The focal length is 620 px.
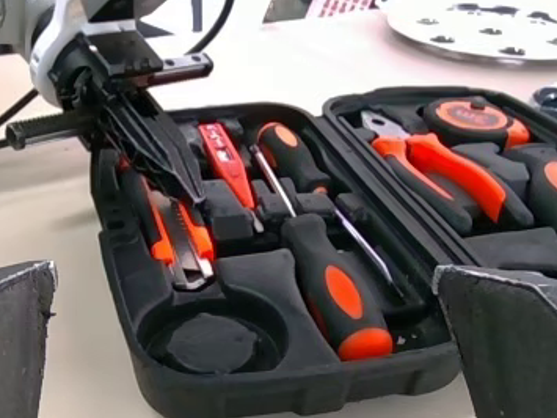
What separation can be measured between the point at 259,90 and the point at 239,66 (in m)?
0.067

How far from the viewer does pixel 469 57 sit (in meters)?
0.640

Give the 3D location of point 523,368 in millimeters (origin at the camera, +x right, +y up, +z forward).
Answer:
(31, -20, 81)

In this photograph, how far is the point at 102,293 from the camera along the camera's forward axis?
0.295 meters

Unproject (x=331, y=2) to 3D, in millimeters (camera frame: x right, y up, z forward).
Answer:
(89, 352, 1113)

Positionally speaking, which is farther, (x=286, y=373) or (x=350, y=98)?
(x=350, y=98)

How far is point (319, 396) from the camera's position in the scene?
0.753 ft

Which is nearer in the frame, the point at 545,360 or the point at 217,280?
the point at 545,360

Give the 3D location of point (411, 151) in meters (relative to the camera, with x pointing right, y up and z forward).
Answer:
(0.080, 0.034, 0.393)

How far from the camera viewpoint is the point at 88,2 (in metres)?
0.309

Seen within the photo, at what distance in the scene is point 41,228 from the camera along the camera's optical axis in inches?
13.23

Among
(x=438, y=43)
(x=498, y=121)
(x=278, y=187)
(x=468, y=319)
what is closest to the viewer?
(x=468, y=319)

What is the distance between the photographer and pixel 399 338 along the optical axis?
0.863 feet

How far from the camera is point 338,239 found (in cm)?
31.5

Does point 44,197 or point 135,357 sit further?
point 44,197

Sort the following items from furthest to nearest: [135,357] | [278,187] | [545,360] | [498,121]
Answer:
1. [498,121]
2. [278,187]
3. [135,357]
4. [545,360]

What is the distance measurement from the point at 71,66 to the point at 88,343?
0.476ft

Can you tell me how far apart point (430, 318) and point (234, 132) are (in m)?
0.187

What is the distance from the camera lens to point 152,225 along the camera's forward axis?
29.3cm

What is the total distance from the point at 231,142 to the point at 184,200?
0.103 metres

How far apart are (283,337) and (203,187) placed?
9.2 centimetres

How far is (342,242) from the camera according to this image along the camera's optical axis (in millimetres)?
313

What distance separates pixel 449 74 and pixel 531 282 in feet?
1.816
